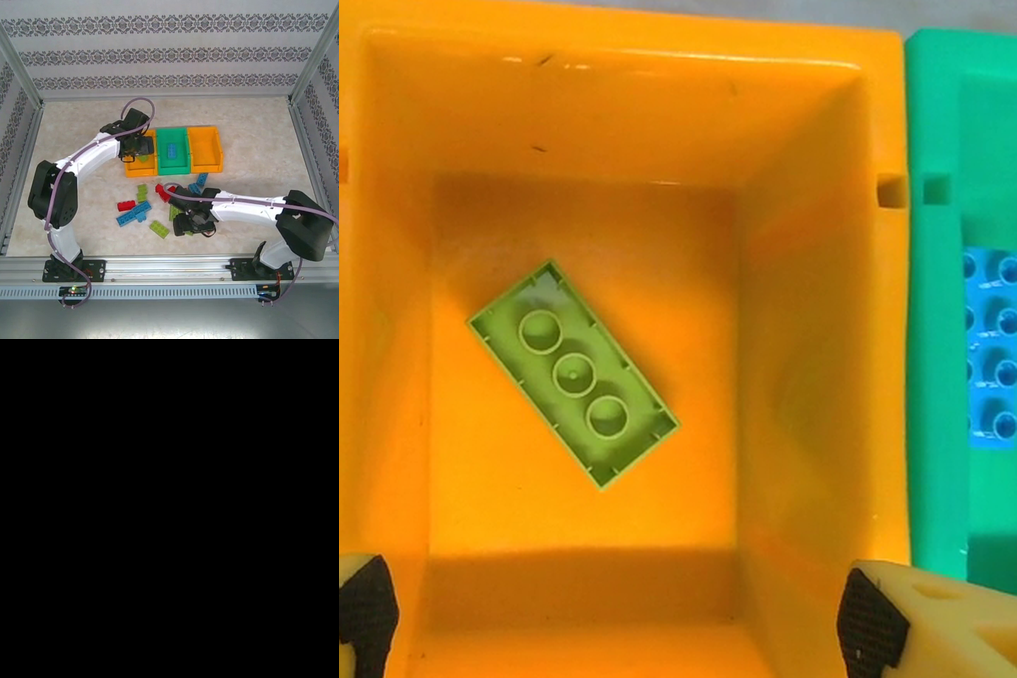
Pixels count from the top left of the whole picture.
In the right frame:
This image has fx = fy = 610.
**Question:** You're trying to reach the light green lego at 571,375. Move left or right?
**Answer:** left

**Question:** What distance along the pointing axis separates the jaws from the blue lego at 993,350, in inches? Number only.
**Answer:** 4

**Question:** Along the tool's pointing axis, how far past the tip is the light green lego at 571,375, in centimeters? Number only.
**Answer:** 9

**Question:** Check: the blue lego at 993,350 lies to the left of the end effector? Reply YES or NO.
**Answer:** NO

